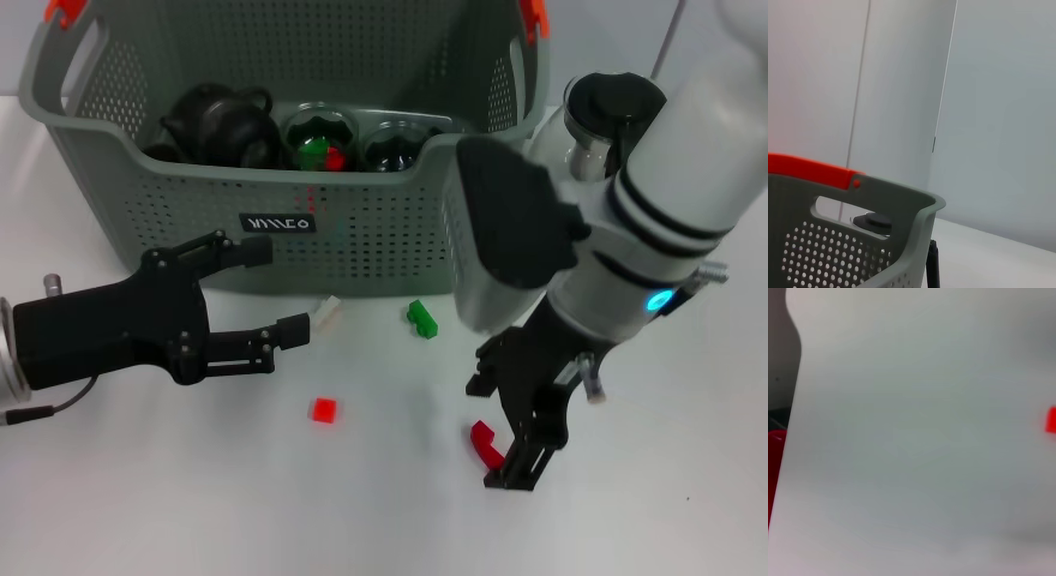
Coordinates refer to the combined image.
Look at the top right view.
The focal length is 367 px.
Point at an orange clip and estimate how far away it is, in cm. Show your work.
Pixel: (804, 169)
Edges: (804, 179), (807, 159)
Size in the image = √((807 - 804)² + (179 - 159)²) = 20 px
Actual size ≈ 2.4 cm
Depth = focal length · actual size / size in the image = 367 · 2.4 / 20 = 44.0 cm
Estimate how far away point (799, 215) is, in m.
0.44
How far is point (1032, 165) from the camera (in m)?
0.90
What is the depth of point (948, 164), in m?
0.97
